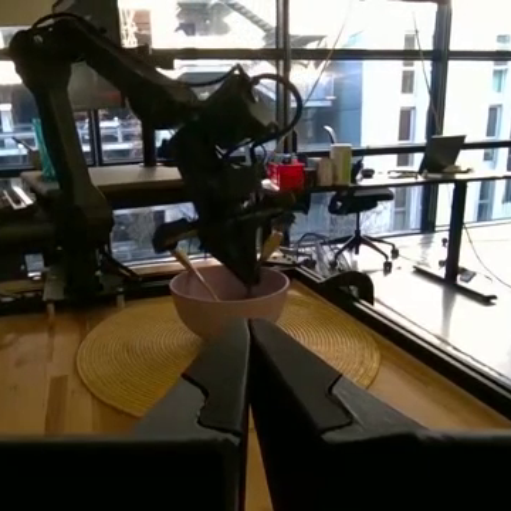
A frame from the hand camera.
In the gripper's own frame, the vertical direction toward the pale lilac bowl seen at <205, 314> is down.
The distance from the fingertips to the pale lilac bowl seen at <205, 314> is 0.42 metres.
